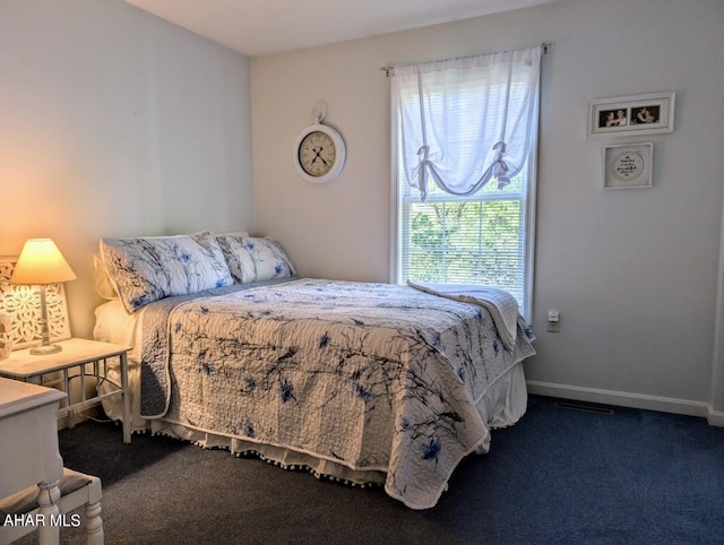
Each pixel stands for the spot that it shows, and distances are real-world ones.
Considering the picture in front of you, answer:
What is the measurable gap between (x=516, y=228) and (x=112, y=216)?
2.61 meters

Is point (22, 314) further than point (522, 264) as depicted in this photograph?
No

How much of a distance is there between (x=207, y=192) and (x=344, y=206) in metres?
1.06

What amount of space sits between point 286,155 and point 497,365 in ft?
8.07

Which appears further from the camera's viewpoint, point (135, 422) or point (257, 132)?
point (257, 132)

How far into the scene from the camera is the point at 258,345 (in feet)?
7.82

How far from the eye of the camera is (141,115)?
3.23 metres

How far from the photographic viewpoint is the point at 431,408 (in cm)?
202

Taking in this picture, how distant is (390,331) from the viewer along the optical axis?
2.12 m

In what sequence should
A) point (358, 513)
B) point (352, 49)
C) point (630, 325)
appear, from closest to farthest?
point (358, 513)
point (630, 325)
point (352, 49)

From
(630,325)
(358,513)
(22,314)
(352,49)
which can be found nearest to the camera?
(358,513)

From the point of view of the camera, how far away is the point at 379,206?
3.77 m

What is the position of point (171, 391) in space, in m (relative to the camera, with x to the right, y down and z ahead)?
(-1.02, 0.64, 2.64)

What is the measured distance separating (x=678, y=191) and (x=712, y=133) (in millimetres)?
350

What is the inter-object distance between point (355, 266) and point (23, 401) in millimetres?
2909

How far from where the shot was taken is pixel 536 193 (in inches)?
128

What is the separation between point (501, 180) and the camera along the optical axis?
3252 millimetres

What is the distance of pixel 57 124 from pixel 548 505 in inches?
123

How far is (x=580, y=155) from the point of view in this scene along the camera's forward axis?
3.12m

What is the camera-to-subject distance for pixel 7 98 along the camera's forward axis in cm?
251

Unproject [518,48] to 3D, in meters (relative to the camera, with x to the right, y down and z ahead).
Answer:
(1.02, -1.46, 3.21)

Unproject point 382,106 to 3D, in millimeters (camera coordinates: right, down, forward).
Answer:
(157, -1240, 3682)

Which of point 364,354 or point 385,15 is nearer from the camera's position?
point 364,354
